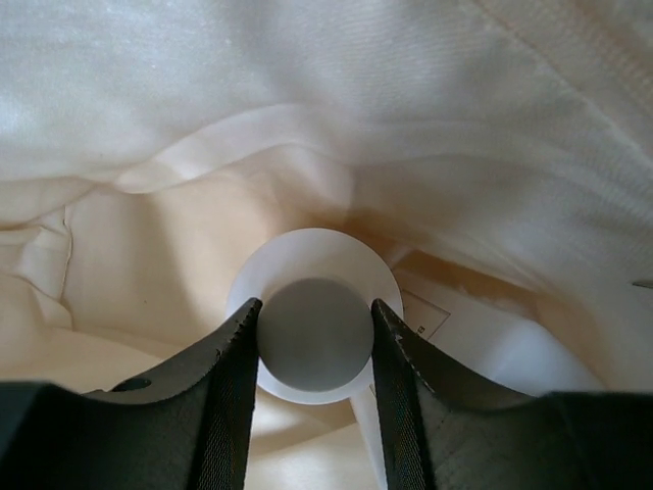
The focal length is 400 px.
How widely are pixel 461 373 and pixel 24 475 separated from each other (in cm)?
7.2

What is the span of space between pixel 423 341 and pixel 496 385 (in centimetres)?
3.0

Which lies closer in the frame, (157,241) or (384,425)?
(384,425)

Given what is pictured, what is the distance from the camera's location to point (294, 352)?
128 millimetres

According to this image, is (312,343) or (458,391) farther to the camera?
(312,343)

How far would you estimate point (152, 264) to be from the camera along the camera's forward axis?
24.6 centimetres

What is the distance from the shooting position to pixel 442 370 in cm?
8.3

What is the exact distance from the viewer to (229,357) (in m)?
0.093

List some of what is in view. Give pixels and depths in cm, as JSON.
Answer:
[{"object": "pale bottle", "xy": [306, 255], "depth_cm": 14.1}]

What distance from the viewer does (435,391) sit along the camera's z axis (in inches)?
2.72

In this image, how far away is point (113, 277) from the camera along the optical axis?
24.5 cm

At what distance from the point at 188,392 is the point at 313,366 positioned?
6.6cm

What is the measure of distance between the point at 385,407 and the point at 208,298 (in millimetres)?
158

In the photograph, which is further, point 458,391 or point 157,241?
point 157,241

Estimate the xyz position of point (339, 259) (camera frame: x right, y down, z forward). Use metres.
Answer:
(0.005, 0.004, 0.142)

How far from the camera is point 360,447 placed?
20.5 centimetres

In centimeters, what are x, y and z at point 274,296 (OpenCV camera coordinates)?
(-1.6, 1.5, 12.8)

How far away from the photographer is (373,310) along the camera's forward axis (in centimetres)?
13.6
